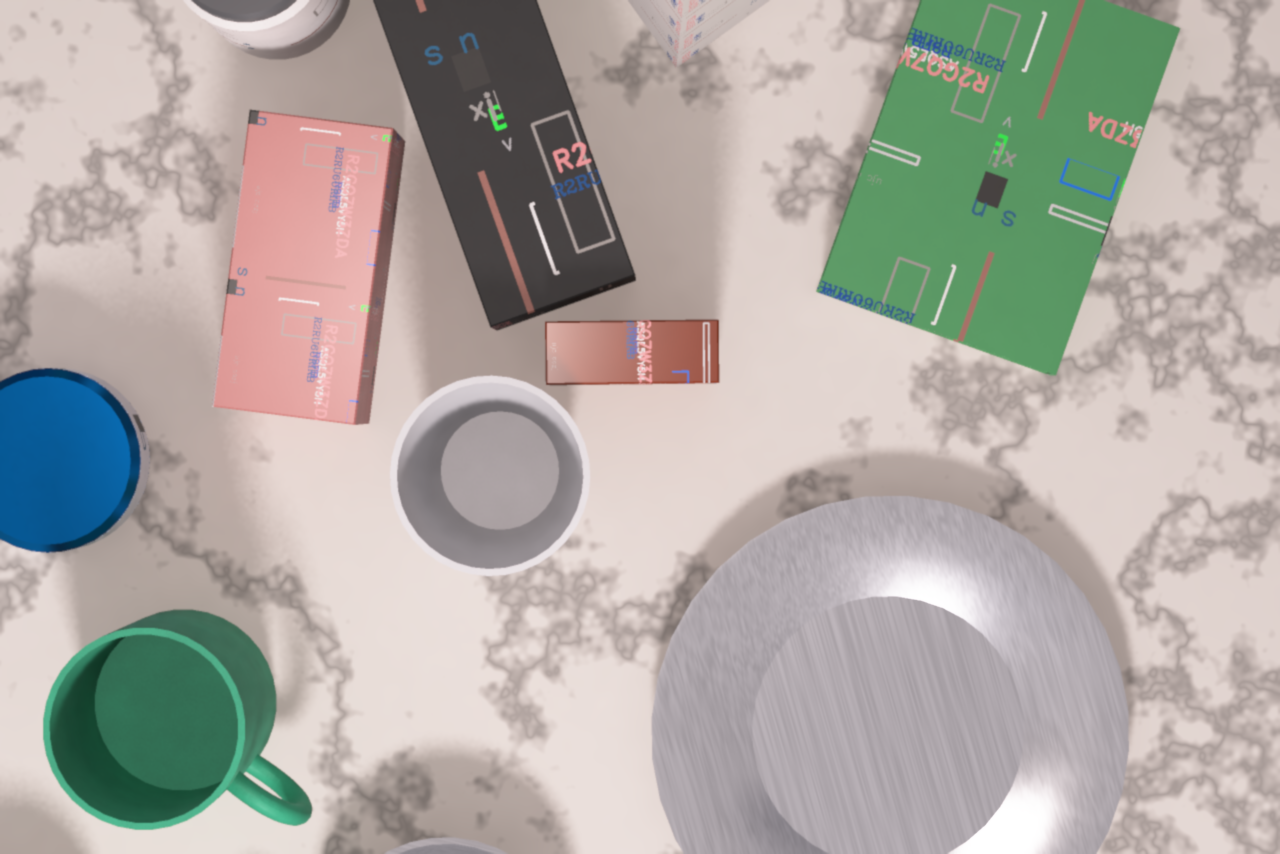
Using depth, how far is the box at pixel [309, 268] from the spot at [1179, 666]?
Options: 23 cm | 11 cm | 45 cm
45 cm
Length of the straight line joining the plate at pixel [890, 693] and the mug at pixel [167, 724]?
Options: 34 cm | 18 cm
34 cm
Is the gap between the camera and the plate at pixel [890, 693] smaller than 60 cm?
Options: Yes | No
No
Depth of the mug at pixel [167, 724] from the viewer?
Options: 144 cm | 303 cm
144 cm
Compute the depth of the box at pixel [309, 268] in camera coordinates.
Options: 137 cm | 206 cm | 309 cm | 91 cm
137 cm
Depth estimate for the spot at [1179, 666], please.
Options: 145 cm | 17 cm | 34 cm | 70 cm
145 cm
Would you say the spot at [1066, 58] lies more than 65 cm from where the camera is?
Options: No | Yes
Yes
